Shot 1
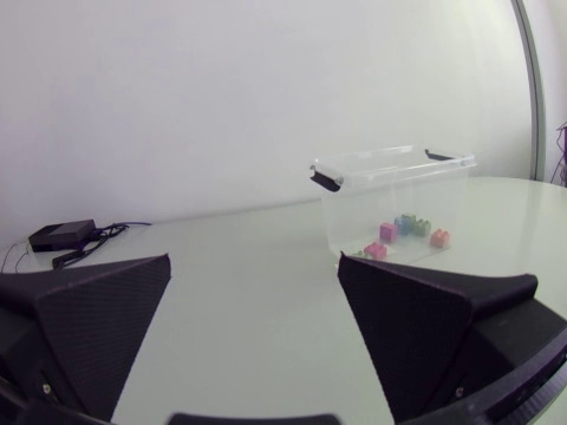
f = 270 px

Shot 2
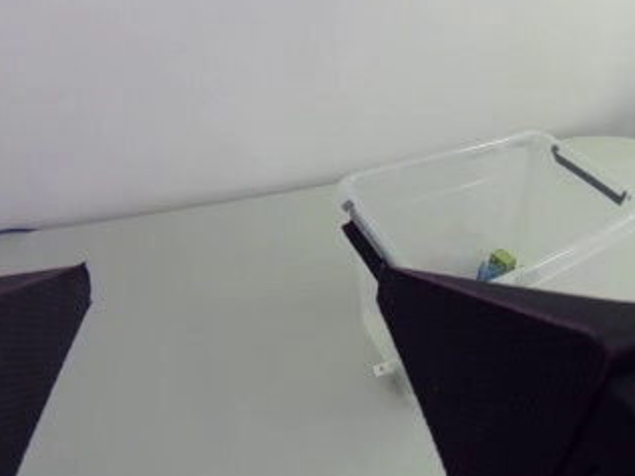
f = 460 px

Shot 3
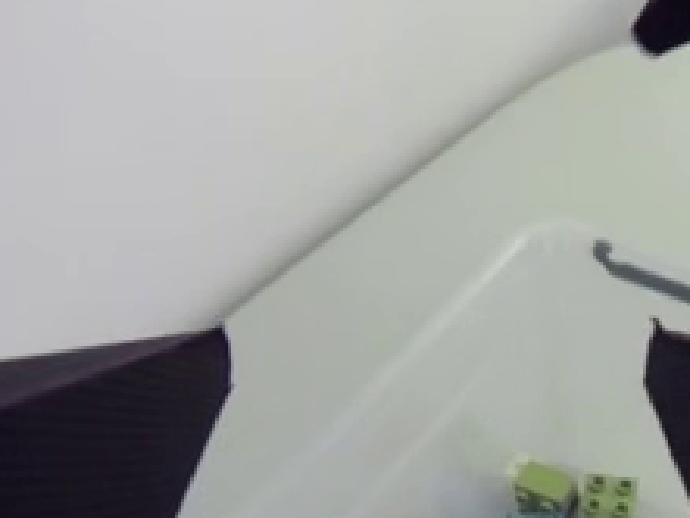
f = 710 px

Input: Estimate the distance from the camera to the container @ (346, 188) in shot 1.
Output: about 35.4 cm
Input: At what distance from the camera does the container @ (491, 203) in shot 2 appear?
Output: about 52.2 cm
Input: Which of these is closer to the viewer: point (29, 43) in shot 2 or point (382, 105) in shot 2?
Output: point (29, 43) in shot 2
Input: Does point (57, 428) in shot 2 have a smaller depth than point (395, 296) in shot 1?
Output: no
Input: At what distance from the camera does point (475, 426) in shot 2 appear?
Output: about 7.4 cm
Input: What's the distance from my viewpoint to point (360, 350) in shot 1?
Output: about 28.3 cm
